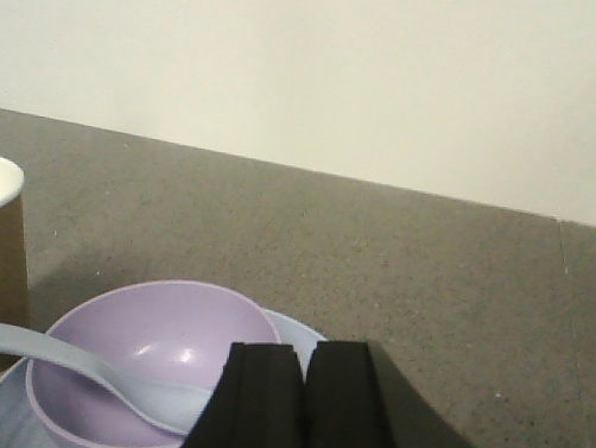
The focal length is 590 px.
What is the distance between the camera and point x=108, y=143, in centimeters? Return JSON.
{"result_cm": 72.4}
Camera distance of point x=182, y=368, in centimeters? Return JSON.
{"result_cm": 37.3}
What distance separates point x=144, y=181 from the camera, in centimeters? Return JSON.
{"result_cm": 64.1}
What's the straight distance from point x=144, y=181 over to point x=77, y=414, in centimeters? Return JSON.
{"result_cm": 35.1}
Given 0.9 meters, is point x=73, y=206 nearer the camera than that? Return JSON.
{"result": true}
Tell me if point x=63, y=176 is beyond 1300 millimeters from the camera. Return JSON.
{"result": false}
